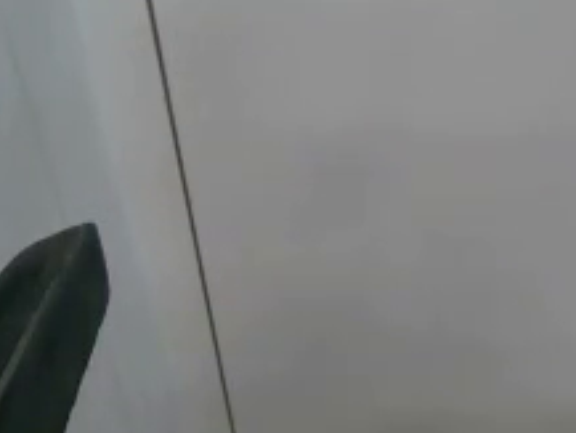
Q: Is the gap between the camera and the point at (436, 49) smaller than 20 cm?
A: No
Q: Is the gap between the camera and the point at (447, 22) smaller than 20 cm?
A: No
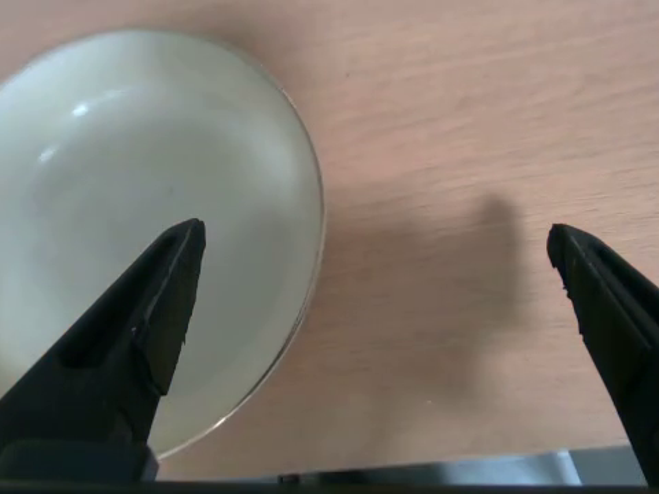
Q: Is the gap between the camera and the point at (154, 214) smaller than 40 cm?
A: Yes
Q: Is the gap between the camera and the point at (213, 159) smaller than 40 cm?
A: Yes
